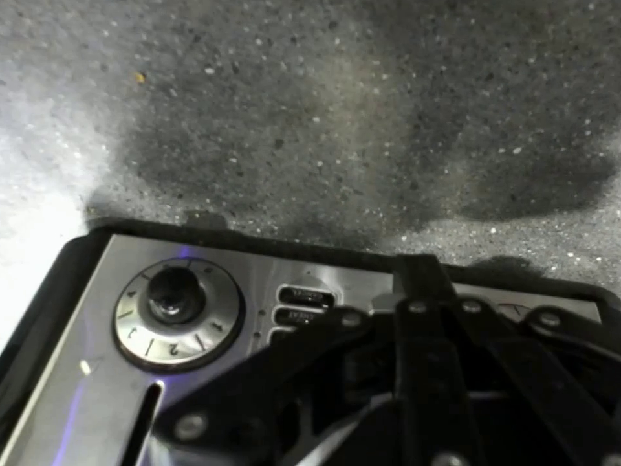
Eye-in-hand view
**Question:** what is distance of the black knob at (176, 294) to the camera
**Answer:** approx. 0.176 metres

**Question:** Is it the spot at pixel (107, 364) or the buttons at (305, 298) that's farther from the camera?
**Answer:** the buttons at (305, 298)

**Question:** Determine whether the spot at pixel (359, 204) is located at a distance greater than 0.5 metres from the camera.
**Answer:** no

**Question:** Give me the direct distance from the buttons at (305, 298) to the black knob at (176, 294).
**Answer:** approx. 0.057 metres

